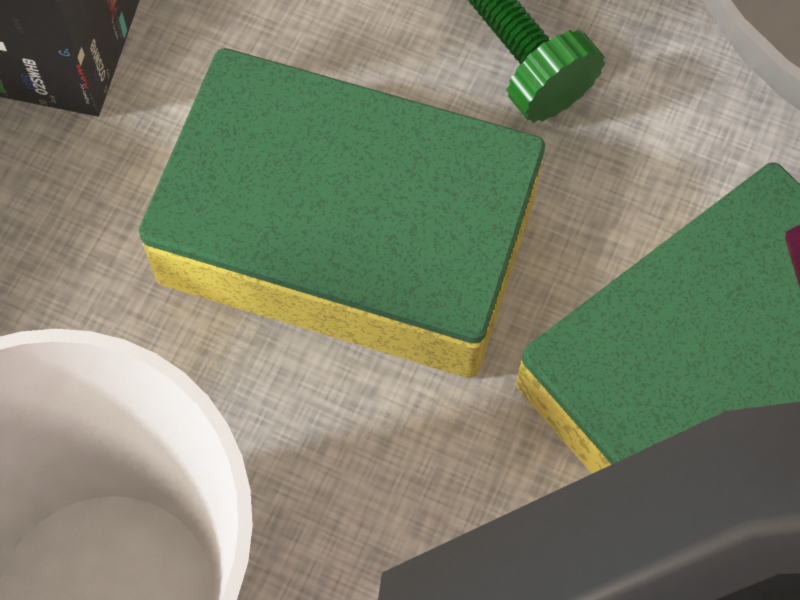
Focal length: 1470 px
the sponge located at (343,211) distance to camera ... 39 cm
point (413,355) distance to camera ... 40 cm
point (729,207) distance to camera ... 40 cm
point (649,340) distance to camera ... 38 cm
